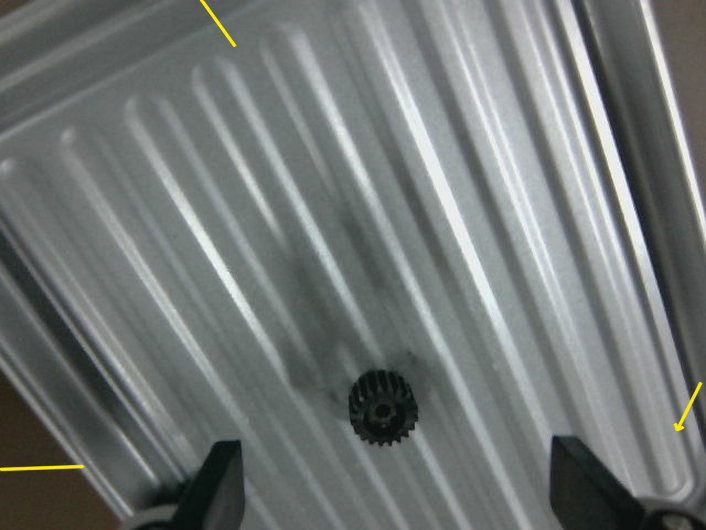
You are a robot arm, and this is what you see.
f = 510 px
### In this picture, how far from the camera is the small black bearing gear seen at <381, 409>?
Approx. 16.6 cm.

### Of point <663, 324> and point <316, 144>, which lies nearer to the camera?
Point <316, 144>.

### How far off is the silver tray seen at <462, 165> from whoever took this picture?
Approx. 15.2 cm.

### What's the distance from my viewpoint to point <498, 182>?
Approx. 15.4 cm.

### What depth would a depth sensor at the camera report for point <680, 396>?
Approx. 18.4 cm.

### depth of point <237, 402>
Approx. 16.8 cm.

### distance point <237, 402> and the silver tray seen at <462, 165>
Approx. 10.4 cm.

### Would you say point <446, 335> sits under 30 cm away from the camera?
Yep.

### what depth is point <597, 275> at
Approx. 16.7 cm.

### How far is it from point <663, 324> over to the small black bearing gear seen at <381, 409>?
Approx. 10.0 cm.

